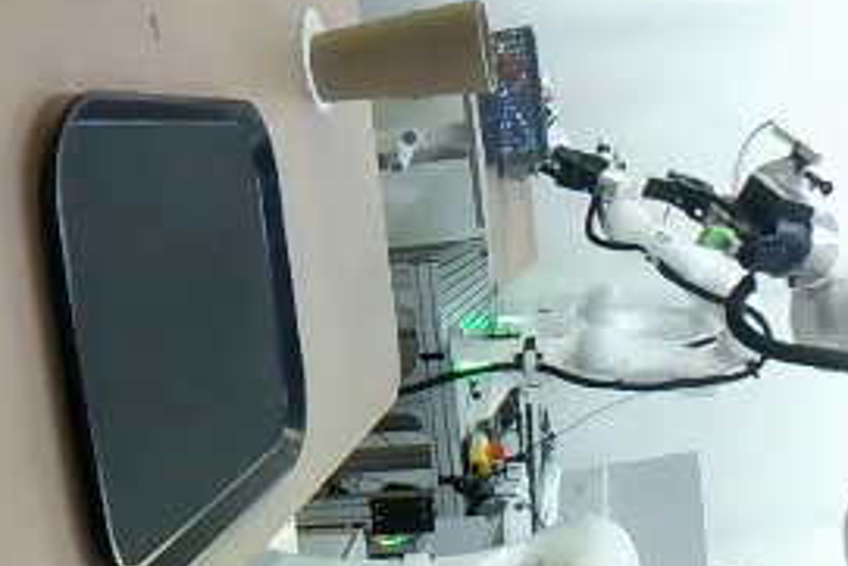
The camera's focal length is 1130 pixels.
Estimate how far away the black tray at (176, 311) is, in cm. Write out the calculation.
True size ~ 25.9 cm
Edge pixels: (147, 99), (209, 545)
Size in pixels = sqrt((209 - 147)**2 + (545 - 99)**2) = 450 px
Depth = focal length * true size / size in pixels = 1130 * 25.9 / 450 = 65.0 cm
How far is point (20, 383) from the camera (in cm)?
49.0
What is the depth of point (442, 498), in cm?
269.9
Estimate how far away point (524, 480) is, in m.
2.834
